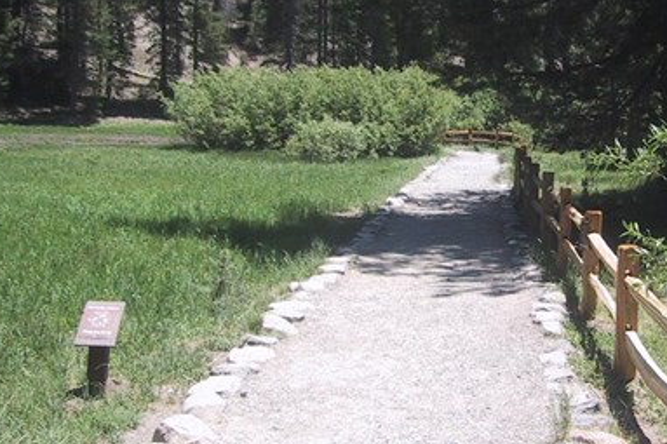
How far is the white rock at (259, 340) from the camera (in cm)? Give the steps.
Opposite edges: (244, 339), (278, 342)
Actual size ≈ 29.8 cm
Apparent size = √((278 - 244)² + (342 - 339)²) = 34 px
Focal length ≈ 1050 px
Distance = focal length × actual size / apparent size = 1050 × 29.8 / 34 = 920.3 cm
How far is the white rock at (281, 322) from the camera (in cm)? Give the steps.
Opposite edges: (262, 316), (296, 332)
Actual size ≈ 34.3 cm
Apparent size = √((296 - 262)² + (332 - 316)²) = 38 px
Distance = focal length × actual size / apparent size = 1050 × 34.3 / 38 = 947.8 cm
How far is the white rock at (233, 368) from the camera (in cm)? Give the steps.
Opposite edges: (211, 367), (258, 368)
Actual size ≈ 35.9 cm
Apparent size = √((258 - 211)² + (368 - 367)²) = 47 px
Distance = focal length × actual size / apparent size = 1050 × 35.9 / 47 = 802.0 cm
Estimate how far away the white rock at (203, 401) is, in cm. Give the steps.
Opposite edges: (182, 409), (224, 399)
Actual size ≈ 30.3 cm
Apparent size = √((224 - 182)² + (409 - 399)²) = 43 px
Distance = focal length × actual size / apparent size = 1050 × 30.3 / 43 = 739.9 cm
